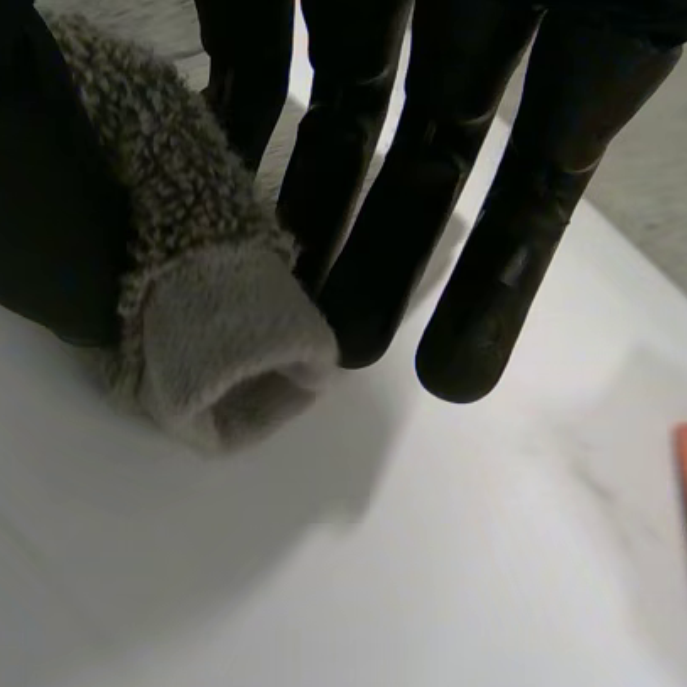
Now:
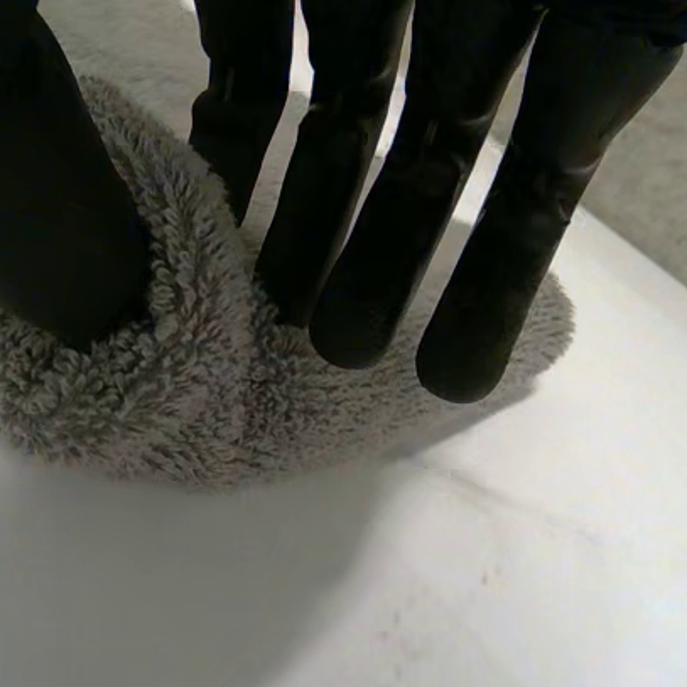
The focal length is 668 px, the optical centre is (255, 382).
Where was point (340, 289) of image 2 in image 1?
moved
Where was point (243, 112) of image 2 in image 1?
moved
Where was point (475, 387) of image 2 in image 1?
on the gripper
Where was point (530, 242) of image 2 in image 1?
on the gripper
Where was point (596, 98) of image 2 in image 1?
on the gripper
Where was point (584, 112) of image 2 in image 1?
on the gripper
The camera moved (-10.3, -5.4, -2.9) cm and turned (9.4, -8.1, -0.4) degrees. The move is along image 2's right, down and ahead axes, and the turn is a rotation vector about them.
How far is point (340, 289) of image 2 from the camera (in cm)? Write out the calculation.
Match in image 1: it moved, so can't triangulate
Depth by eye ≈ 12.3 cm
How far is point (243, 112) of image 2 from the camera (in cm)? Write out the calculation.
Match in image 1: it moved, so can't triangulate
Depth by eye ≈ 14.4 cm
